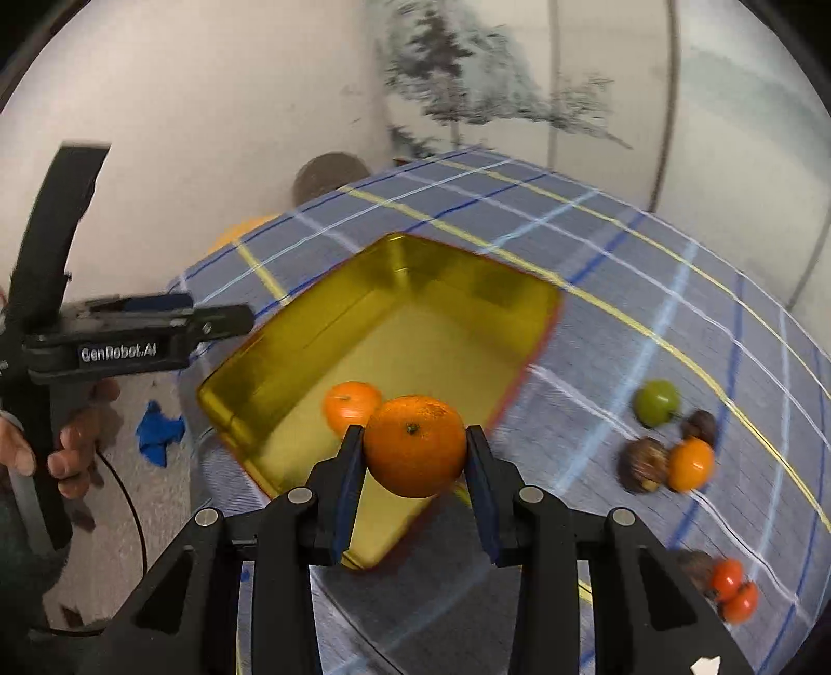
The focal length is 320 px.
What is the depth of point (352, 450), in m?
0.098
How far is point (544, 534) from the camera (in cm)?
5.9
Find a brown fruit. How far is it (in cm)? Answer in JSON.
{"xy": [642, 462], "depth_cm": 15.3}
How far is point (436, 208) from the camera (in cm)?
42.8
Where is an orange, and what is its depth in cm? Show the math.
Location: (414, 436)
Endpoints: (363, 446), (466, 446)
Span in the image = 466 - 363 = 103 px
Physical span ≈ 3.5 cm
Distance from the camera = focal length × physical span / span in the image = 320 × 3.5 / 103 = 10.9 cm
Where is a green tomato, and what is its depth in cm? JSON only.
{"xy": [656, 402], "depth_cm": 17.4}
